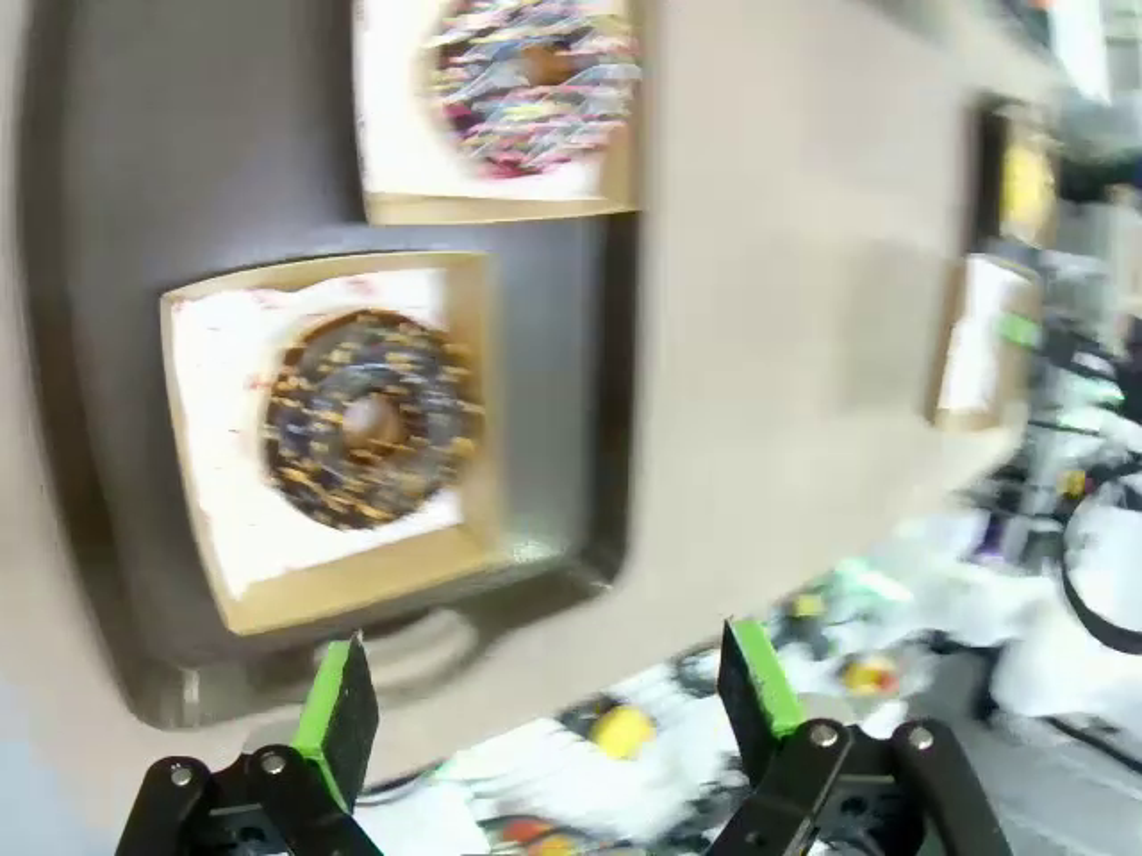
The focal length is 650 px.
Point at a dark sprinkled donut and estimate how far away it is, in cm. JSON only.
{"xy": [366, 480], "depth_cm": 25.7}
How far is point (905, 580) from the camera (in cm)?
88.0
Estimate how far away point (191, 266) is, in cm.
23.0
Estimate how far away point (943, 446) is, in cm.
69.5
